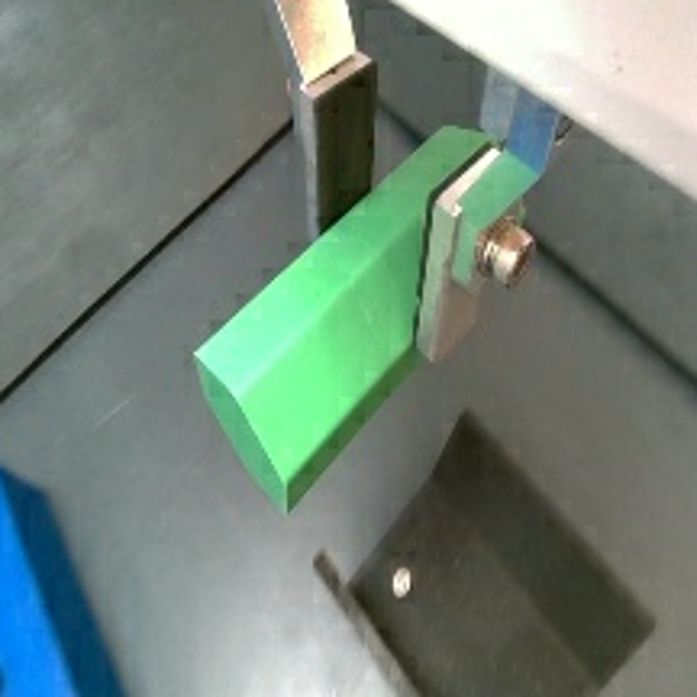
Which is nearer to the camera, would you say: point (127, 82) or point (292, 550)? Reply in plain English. Between point (127, 82) and point (292, 550), the lens is nearest to point (292, 550).
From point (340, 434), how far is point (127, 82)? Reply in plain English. The real-world distance between point (340, 434) and point (127, 82) is approximately 330 mm.
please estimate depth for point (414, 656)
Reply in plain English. From where the picture was taken, point (414, 656) is about 265 mm away.
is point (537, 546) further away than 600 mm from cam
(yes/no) no
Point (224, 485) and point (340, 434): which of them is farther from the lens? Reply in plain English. Ranking point (224, 485) and point (340, 434) by depth, the farther comes out as point (224, 485).
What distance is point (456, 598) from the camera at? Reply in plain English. Looking through the camera, point (456, 598) is about 273 mm away.
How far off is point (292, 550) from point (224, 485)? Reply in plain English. Going straight from point (224, 485) to point (292, 550) covers 57 mm.
